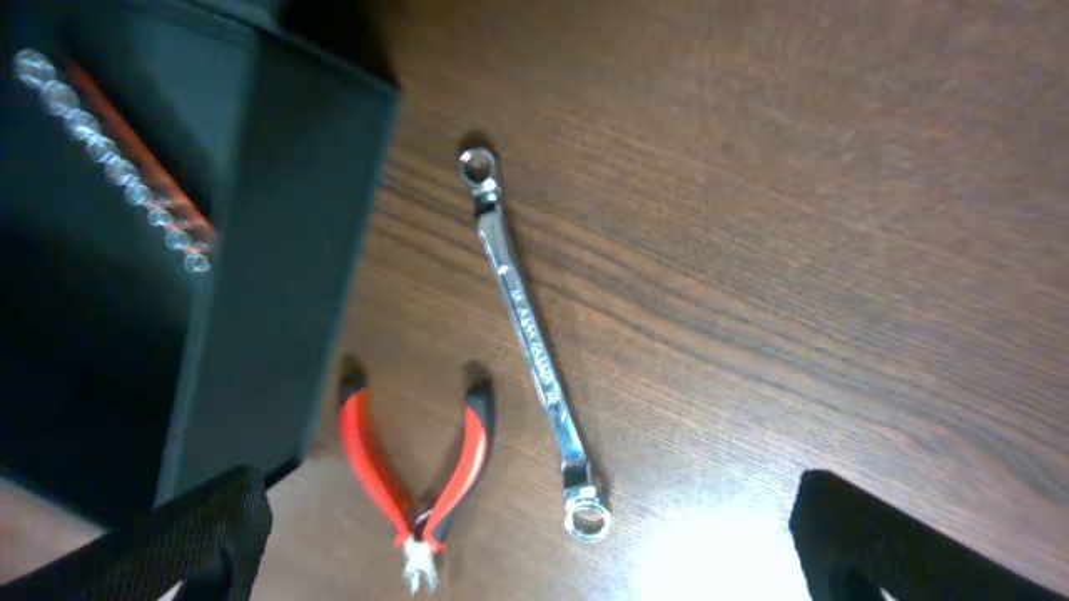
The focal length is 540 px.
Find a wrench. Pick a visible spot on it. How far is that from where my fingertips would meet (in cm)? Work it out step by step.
Where the fingertips would meet: at (528, 497), depth ≈ 9.5 cm
Wrench: at (588, 518), depth ≈ 23.5 cm
Ahead = object depth − fingertip depth = 23.5 − 9.5 = 14.0 cm
Right of the fingertips ≈ 2.6 cm
Down from the fingertips ≈ 6.1 cm
Distance = √(ahead² + right² + down²) = √(14.0² + 2.6² + 6.1²) = 15.5 cm
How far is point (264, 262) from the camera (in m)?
0.179
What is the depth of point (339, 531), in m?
0.265
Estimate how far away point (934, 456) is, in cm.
20.1
